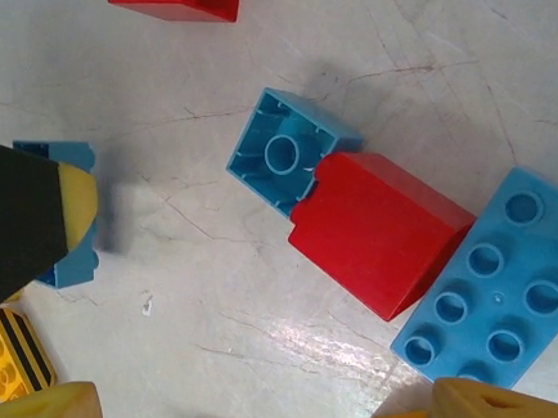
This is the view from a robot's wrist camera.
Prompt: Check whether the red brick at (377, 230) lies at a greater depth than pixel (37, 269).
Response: no

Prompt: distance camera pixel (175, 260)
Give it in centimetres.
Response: Depth: 22.2 cm.

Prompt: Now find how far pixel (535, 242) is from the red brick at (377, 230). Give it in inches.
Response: 1.5 in

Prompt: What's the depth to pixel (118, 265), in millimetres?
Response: That's 243 mm.

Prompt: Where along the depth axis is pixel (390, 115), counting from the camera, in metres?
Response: Pixel (390, 115) sits about 0.166 m away.

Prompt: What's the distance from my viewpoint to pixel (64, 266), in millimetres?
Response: It's 227 mm away.

